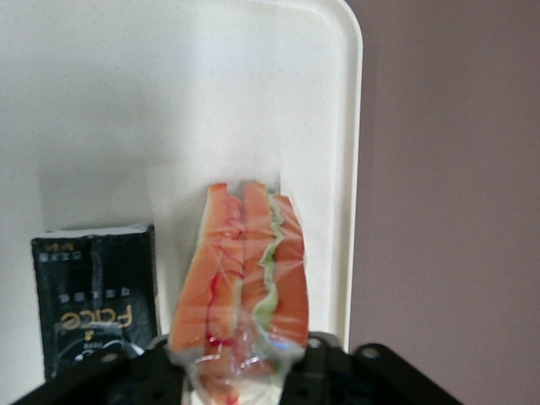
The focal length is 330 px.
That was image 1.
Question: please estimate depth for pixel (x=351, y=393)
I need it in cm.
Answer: It's about 9.7 cm away.

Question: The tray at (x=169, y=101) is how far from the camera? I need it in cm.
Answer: Close to 18.3 cm.

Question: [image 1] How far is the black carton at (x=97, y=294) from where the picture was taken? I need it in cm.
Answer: Looks like 15.6 cm.

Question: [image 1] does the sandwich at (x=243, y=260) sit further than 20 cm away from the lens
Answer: no

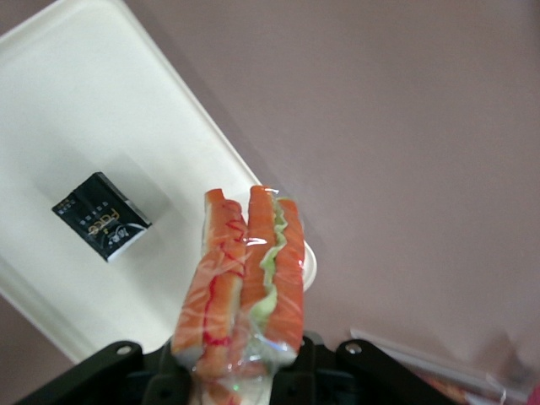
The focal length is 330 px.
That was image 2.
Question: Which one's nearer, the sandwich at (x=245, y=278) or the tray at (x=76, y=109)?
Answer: The sandwich.

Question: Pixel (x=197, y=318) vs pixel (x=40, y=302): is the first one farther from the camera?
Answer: no

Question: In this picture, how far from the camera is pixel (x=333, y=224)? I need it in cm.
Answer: 39.0 cm.

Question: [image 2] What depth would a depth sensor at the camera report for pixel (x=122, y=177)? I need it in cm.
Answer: The camera is 33.4 cm from pixel (x=122, y=177).

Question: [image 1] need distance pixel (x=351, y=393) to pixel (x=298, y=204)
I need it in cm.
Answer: They're about 12.5 cm apart.

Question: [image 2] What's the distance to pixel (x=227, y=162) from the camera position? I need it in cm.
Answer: 35.4 cm.

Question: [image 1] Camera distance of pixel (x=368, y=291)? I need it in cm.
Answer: Depth: 22.9 cm.

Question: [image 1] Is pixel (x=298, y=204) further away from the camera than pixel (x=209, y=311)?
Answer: yes

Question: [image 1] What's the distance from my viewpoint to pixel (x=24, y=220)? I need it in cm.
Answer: Pixel (x=24, y=220) sits about 17.1 cm away.

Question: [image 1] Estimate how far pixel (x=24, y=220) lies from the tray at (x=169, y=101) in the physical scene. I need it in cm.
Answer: roughly 10.0 cm

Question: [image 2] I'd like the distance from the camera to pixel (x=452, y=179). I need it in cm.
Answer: The camera is 41.6 cm from pixel (x=452, y=179).

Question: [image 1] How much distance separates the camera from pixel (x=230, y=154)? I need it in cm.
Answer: Roughly 19.4 cm from the viewpoint.

